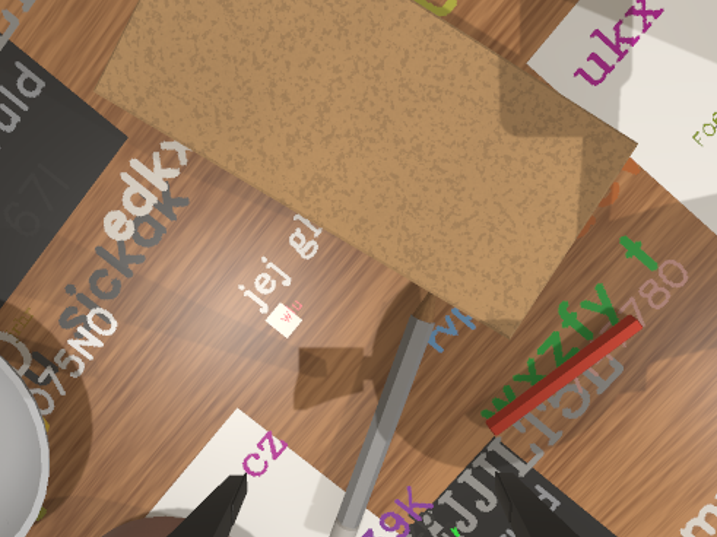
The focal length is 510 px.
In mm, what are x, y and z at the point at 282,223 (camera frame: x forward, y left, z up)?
(206, 31, 18)

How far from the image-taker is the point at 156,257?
8.22 inches

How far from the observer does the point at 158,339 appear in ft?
0.70

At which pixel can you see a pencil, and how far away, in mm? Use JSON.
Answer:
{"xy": [383, 425], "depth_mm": 204}

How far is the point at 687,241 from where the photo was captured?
20.1 centimetres

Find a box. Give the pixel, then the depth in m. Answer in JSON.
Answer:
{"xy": [364, 114], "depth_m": 0.123}

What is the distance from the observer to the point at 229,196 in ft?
0.67

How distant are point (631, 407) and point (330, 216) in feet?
0.54

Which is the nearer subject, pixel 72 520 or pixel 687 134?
pixel 687 134

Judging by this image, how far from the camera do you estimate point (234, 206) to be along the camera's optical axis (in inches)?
8.08

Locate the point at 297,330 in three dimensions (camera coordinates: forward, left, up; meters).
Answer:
(0.211, 0.026, -0.026)

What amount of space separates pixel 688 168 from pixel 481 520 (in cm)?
16.9

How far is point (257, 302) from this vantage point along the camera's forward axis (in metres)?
0.21

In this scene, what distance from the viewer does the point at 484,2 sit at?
0.633ft

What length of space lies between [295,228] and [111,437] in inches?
4.74

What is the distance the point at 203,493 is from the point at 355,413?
0.249 ft

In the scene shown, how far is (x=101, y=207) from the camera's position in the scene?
207mm
